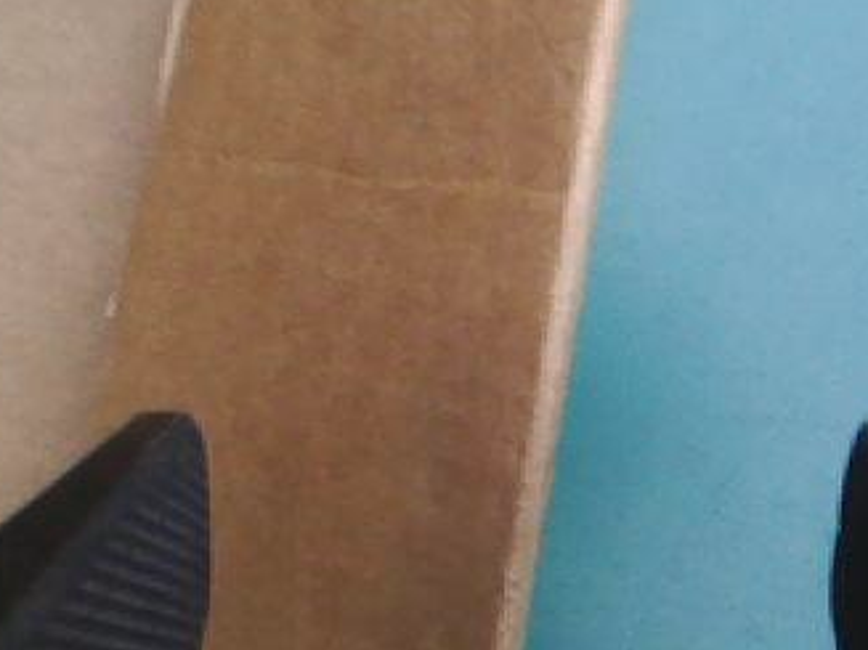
Operator: quick check: the box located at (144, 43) left or right of the tool tip
Robot: left
Operator: Along the direction of approach, how far does the box lie ahead of the tips in mm?
Robot: 139 millimetres
Operator: What up/down adjustment of the end effector, in its own frame, centers it on the box in mm?
Robot: 7 millimetres up
